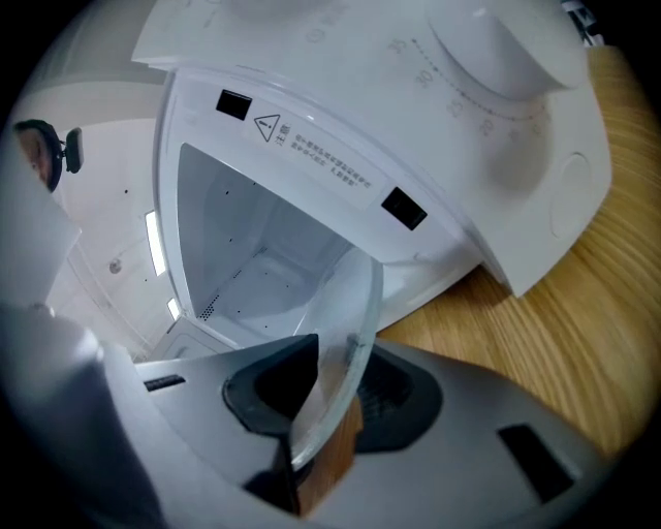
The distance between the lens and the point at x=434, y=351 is 9.5 centimetres.
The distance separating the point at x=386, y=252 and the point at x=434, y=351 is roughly 8.5 centimetres.
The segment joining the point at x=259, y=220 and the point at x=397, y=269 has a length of 32.1 centimetres.
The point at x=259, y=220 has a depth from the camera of 31.9 centimetres.
